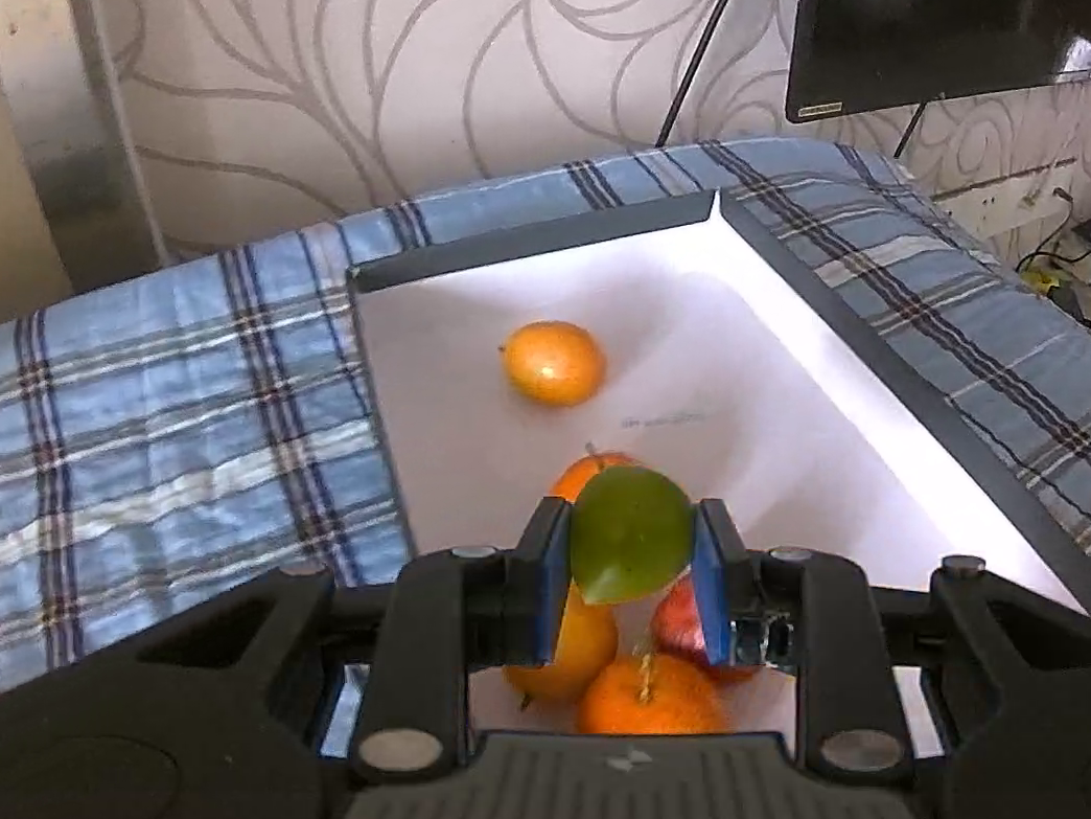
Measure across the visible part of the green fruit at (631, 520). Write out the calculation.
True size ≈ 2.5 cm
Opposite edges: (631, 465), (631, 599)
Size in pixels = 599 - 465 = 134 px
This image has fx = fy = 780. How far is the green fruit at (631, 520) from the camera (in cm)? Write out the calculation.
Distance from the camera = focal length * true size / size in pixels = 780 * 2.5 / 134 = 14.6 cm
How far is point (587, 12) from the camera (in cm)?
51.5
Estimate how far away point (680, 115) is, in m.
0.605
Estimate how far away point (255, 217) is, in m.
0.480
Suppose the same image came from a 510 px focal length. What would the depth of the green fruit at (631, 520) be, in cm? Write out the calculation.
Distance from the camera = focal length * true size / size in pixels = 510 * 2.5 / 134 = 9.5 cm
